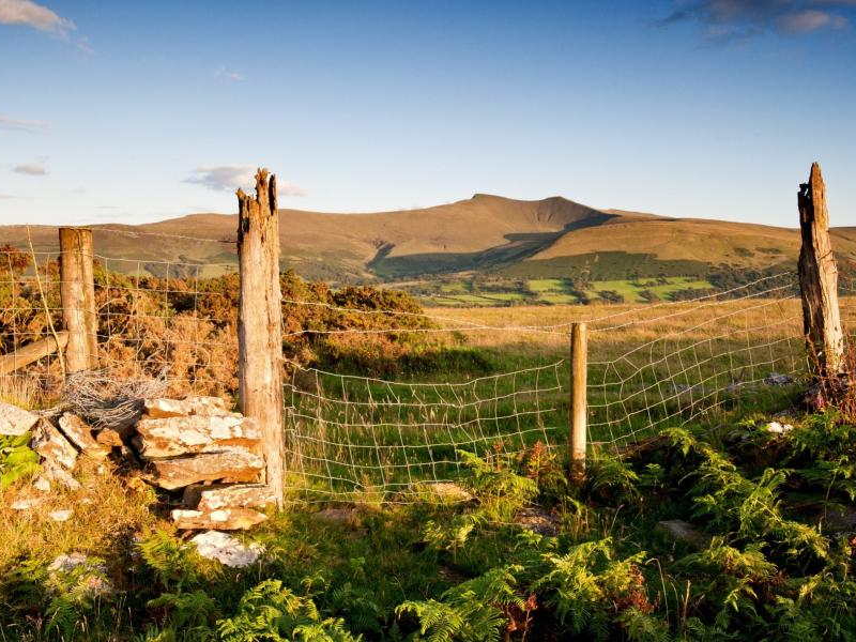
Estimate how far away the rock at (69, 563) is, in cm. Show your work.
Endpoints: (49, 565), (87, 560)
True size ≈ 31.7 cm
Apparent size = √((87 − 49)² + (565 − 560)²) = 38 px
Focal length ≈ 630 px
Depth = focal length × true size ÷ apparent size = 630 × 31.7 ÷ 38 = 525.6 cm
